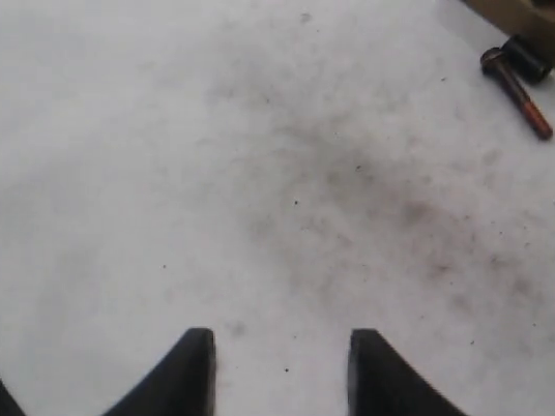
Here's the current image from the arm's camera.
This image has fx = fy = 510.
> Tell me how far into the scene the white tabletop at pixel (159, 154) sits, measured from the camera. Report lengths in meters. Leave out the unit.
0.368
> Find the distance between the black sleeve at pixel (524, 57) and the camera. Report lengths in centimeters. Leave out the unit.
36.1
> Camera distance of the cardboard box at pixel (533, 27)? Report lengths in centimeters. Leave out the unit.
36.7
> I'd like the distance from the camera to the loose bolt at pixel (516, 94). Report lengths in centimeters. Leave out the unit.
35.6
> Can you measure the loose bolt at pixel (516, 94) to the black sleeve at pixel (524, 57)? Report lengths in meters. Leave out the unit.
0.029
